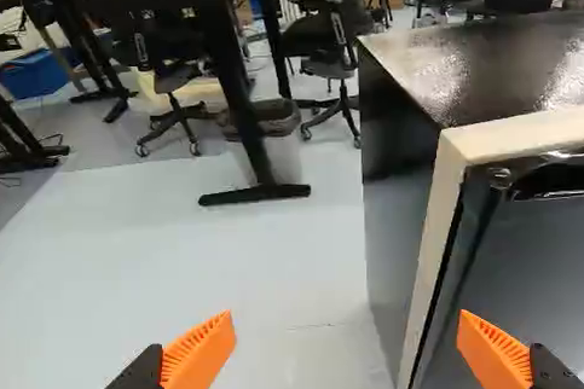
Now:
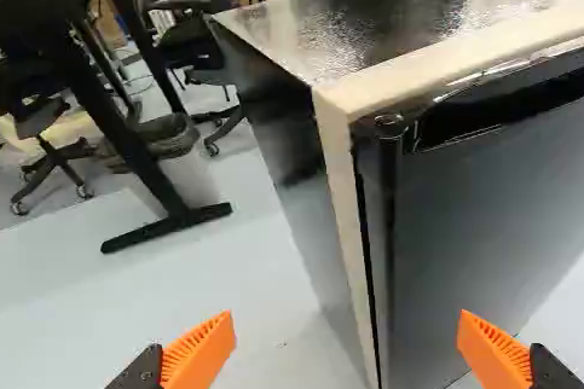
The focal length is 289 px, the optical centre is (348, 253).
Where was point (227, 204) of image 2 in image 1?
[308, 187]
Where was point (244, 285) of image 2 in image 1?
[306, 263]
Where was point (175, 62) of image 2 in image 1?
[298, 53]
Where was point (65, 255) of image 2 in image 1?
[169, 198]
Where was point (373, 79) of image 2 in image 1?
[493, 132]
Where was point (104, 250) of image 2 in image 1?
[201, 203]
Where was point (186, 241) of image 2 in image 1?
[266, 211]
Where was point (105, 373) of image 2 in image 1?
[179, 304]
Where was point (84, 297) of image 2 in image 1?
[176, 237]
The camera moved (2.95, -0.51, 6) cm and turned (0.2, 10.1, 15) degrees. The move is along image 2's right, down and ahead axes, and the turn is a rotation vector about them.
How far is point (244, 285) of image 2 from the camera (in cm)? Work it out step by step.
Match in image 1: (306, 263)
Lens distortion: small
Without the rotation = (306, 263) rotated by (-0.2, -10.1, -15) degrees = (257, 282)
Shift in x = 257 - 244 = 13 px
Pixels from centre = 257 - 348 = -91 px
Depth = (focal length × move right - pixels from centre × move ahead) / shift = (289 × 2.95 - (-91) × 6) / 13 = (852.55 - (-546)) / 13 = 1398.55 / 13 = 107.6 cm
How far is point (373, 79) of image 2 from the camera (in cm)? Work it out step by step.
Match in image 1: (493, 132)
Lens distortion: small
Without the rotation = (493, 132) rotated by (-0.2, -10.1, -15) degrees = (401, 115)
Shift in y = 115 - 79 = 36 px
Pixels from centre = 115 - 253 = -138 px
Depth = (focal length × move down - pixels from centre × move ahead) / shift = (289 × (-0.51) - (-138) × 6) / 36 = (-147.39 - (-828)) / 36 = 680.61 / 36 = 18.9 cm
